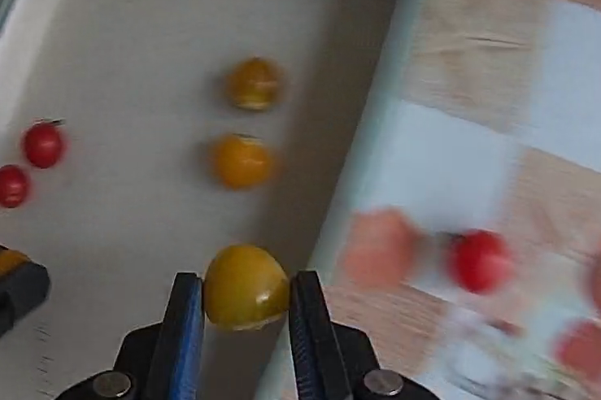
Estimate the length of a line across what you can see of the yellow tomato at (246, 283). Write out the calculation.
True size ≈ 2.1 cm
Endpoints: (246, 244), (246, 330)
Size in the image = 330 − 244 = 86 px
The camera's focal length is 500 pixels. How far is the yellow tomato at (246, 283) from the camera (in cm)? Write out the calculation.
Distance = focal length × true size ÷ size in the image = 500 × 2.1 ÷ 86 = 12.2 cm
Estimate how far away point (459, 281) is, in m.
0.156
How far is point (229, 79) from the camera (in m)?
0.193
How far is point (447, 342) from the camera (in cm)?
16.2
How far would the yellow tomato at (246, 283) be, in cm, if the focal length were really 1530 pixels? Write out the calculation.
Distance = focal length × true size ÷ size in the image = 1530 × 2.1 ÷ 86 = 37.4 cm
